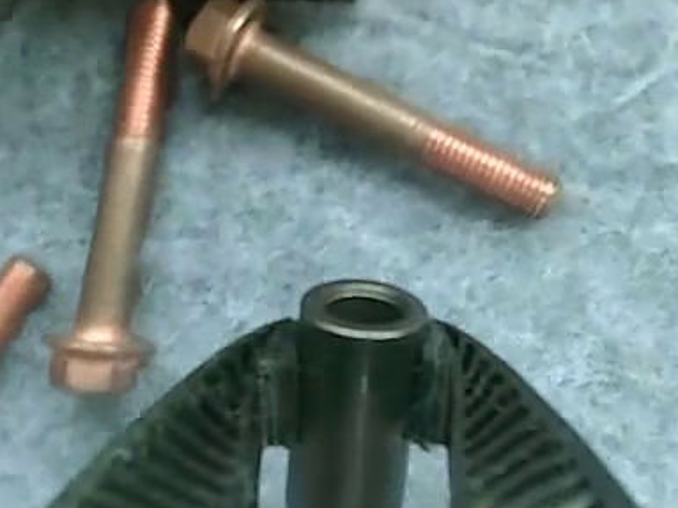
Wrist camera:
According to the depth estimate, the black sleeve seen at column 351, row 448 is 11.0 cm from the camera.
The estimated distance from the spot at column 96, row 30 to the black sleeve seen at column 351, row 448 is 10.3 cm.
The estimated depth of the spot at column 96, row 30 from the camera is 16.4 cm.
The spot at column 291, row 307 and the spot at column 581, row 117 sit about 6.8 cm from each other.
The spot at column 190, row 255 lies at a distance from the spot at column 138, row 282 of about 1.1 cm.
